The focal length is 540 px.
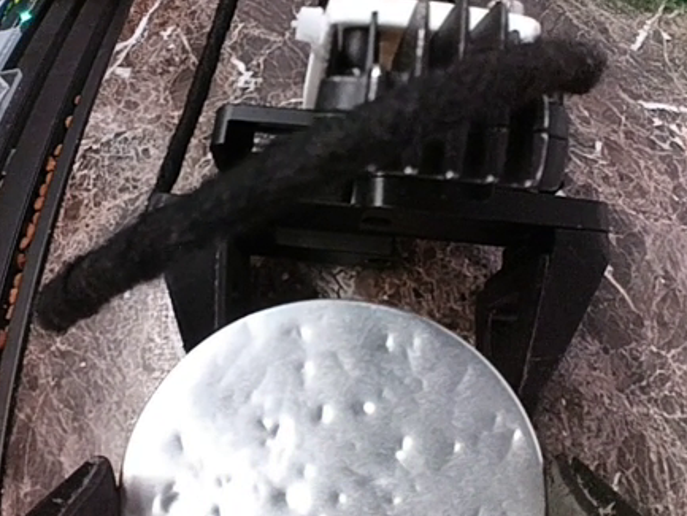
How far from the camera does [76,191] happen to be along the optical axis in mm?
230

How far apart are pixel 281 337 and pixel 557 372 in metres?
0.120

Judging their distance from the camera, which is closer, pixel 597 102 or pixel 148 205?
pixel 148 205

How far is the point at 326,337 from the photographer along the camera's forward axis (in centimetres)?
10.9

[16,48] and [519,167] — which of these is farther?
[16,48]

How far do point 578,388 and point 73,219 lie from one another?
0.218m

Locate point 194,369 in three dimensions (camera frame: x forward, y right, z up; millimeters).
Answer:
(105, -30, -23)

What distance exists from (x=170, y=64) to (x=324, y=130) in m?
0.251

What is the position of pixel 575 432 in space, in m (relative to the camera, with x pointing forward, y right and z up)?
(0.172, 0.080, -0.062)

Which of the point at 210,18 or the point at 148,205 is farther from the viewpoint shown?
the point at 210,18

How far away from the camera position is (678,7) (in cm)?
32.2

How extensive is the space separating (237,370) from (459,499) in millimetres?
49

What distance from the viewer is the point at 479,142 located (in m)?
0.135

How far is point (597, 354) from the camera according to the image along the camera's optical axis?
0.187m

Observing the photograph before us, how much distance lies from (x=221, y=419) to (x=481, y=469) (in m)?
0.050

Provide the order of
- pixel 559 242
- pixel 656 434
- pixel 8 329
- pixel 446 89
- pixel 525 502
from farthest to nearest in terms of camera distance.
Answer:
pixel 8 329 > pixel 656 434 > pixel 559 242 > pixel 525 502 > pixel 446 89

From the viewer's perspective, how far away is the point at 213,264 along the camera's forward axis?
0.139 meters

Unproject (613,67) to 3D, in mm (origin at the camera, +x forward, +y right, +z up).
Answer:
(278, 159, 109)

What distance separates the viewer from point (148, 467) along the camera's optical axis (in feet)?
0.310

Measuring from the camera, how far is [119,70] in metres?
0.278

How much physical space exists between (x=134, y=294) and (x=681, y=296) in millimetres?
224

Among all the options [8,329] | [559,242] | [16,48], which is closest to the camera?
[559,242]

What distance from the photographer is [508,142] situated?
0.456ft
